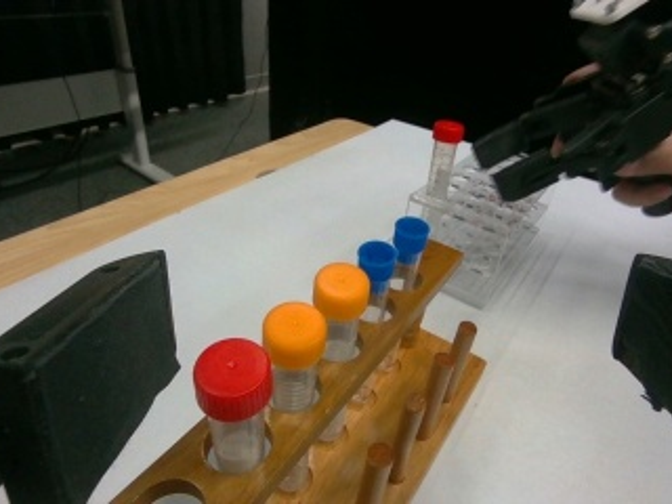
Input: Please determine how far apart the red-capped tube at (x=232, y=383) and the point at (x=26, y=267) are. Report lengths in centimetres. Answer in a sentence.
Output: It's about 35.5 cm.
Input: So how far away from us is the point at (x=95, y=211) in this picture (centimetres)? Answer in a sentence.
Output: The camera is 47.1 cm from the point at (x=95, y=211).
Input: The point at (x=26, y=267) is less than 30 cm from camera, true? Yes or no?
Output: no
Input: Which sits closer to the camera, the point at (x=240, y=175) or the red-capped tube at (x=232, y=383), in this frame? Answer in a sentence.
Output: The red-capped tube at (x=232, y=383) sits closer.
